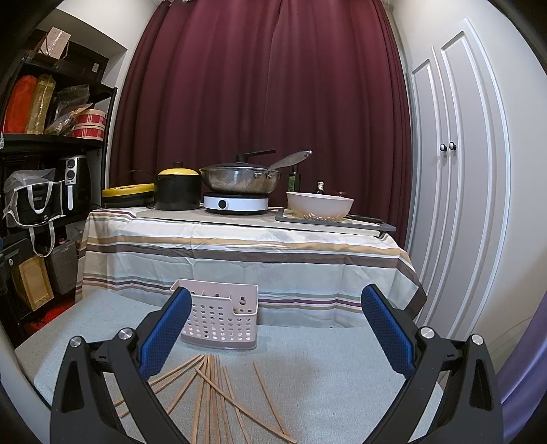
60 inches: is pixel (367,229) farther than that from the camera?
a: Yes
b: No
=> b
So how far away from us is pixel (278,351) in this picture?
a: 17 inches
b: 27 inches
=> a
What's the distance from my viewpoint to pixel (441,220)?
a: 60 inches
b: 29 inches
=> b
